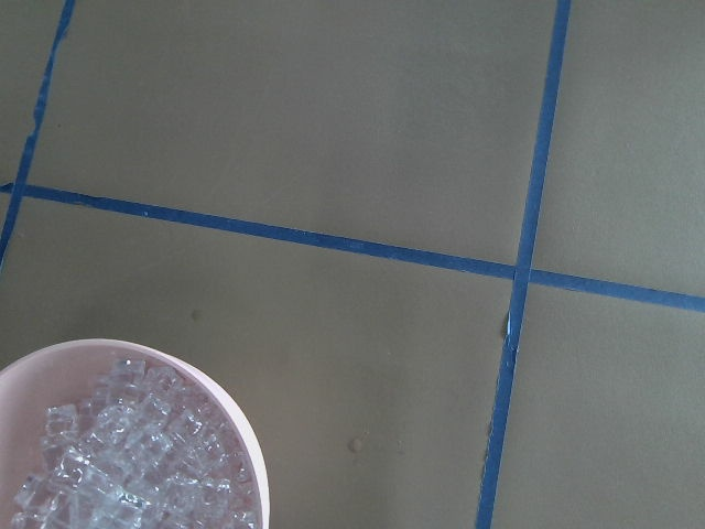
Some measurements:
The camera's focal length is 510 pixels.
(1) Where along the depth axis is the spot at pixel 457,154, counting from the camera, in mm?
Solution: 384 millimeters
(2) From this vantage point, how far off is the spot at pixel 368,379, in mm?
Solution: 370 millimeters
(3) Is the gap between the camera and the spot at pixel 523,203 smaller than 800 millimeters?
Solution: yes
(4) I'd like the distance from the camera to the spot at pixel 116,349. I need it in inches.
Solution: 12.3 inches
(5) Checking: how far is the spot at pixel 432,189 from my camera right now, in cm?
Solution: 38.3 centimeters
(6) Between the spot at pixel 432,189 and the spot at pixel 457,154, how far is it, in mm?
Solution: 32 millimeters
